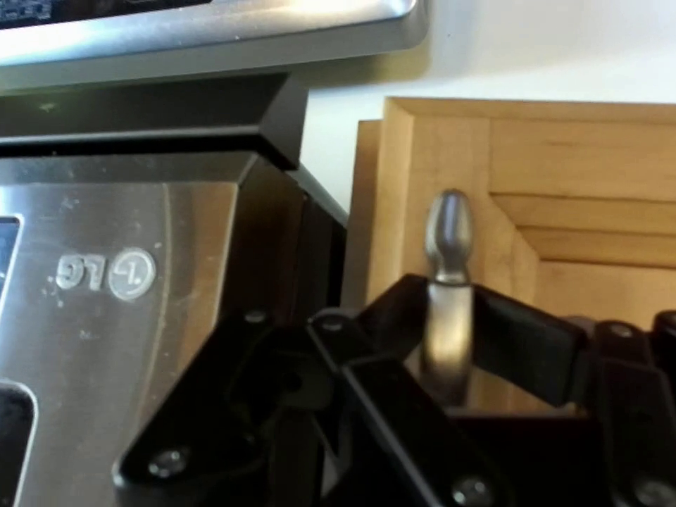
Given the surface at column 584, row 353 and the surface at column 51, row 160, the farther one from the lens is the surface at column 51, row 160.
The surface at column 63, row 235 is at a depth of 7.7 inches.
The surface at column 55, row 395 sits 7.0 inches from the camera.
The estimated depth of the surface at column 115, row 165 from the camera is 7.8 inches.
